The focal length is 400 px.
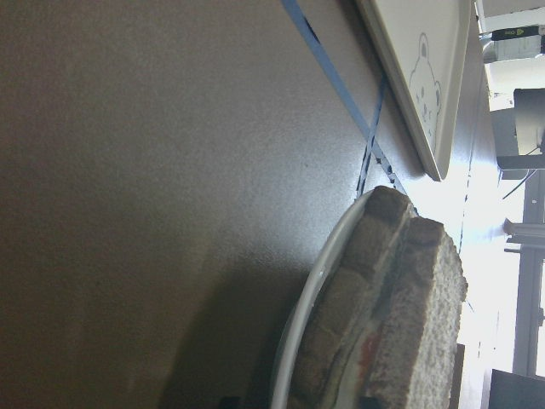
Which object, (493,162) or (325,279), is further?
(493,162)

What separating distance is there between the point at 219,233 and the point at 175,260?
0.022 meters

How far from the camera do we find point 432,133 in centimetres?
40.5

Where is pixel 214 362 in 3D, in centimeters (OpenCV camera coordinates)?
(-2.2, 5.9, 14.9)

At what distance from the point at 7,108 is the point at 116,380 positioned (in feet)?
0.256

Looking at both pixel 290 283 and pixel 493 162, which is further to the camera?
pixel 493 162

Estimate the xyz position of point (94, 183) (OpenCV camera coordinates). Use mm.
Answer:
(-48, -6, 106)

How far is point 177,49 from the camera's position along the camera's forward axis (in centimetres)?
12.7

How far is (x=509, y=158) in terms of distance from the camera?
45.86 inches

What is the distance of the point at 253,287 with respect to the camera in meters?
0.167

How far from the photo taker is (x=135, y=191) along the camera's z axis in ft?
0.384

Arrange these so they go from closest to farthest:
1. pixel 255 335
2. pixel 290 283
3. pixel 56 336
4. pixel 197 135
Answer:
1. pixel 56 336
2. pixel 197 135
3. pixel 255 335
4. pixel 290 283

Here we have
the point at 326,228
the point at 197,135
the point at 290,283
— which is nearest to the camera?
the point at 197,135

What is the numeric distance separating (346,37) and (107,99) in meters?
0.165

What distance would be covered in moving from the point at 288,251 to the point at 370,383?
6.6cm

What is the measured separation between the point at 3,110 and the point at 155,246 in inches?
2.15

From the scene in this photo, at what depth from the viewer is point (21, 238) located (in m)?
0.092

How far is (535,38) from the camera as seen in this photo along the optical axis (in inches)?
32.98

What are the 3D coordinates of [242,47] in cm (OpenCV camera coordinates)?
(-1.2, -6.2, 15.4)

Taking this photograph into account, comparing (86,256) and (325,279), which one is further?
(325,279)

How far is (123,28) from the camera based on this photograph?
11.1 centimetres

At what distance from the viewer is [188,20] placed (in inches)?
5.13

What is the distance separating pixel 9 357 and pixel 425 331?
149 mm
